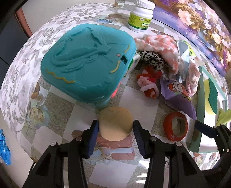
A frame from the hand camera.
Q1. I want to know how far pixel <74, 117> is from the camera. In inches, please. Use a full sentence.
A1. Pixel <74, 117> is at a depth of 5.1 in.

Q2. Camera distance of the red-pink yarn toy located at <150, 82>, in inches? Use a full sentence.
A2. The depth of the red-pink yarn toy located at <150, 82> is 5.0 in.

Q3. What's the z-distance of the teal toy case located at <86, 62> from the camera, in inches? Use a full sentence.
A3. The z-distance from the camera to the teal toy case located at <86, 62> is 2.2 in.

